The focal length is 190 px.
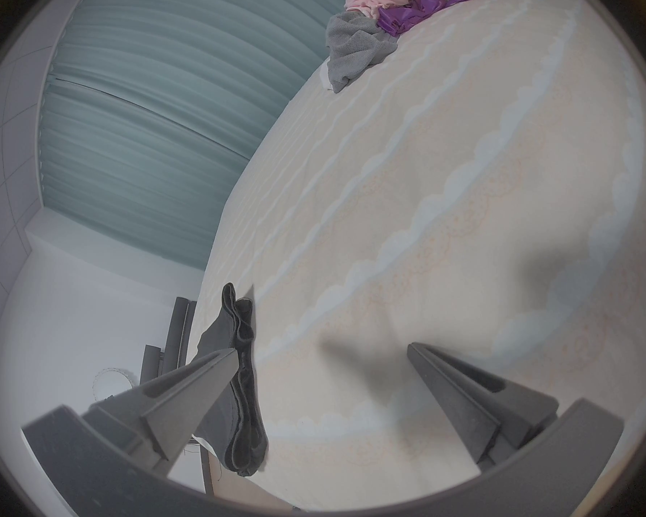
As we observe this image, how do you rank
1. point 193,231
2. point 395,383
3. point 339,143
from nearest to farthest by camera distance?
point 395,383, point 339,143, point 193,231

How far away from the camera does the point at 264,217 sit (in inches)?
12.58

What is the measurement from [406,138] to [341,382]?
0.582 ft

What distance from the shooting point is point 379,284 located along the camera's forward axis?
10.6 cm

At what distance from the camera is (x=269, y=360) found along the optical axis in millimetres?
165

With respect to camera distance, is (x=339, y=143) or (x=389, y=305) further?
(x=339, y=143)

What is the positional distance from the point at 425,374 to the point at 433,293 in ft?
0.121

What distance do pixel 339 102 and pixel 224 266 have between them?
1.521 ft

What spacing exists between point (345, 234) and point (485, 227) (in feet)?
0.305

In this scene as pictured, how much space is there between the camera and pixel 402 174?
11.8cm

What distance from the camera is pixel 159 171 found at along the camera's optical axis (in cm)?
123.7

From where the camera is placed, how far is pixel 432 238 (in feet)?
0.293

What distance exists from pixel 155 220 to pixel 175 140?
3.046 feet

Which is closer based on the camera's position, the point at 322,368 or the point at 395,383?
the point at 395,383

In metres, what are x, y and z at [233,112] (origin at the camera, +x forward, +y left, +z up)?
(1.104, 0.666, 1.097)

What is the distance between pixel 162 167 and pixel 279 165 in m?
1.664

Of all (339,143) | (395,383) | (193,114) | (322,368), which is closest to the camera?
(395,383)

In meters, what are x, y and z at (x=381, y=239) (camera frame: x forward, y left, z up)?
(0.116, -0.037, 0.012)

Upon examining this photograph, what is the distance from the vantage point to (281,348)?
157 mm

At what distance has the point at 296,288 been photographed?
0.169 metres

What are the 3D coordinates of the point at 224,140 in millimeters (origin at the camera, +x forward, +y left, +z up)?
(1242, 782, 945)

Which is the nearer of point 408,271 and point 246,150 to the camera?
point 408,271

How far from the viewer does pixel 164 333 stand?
1736 mm
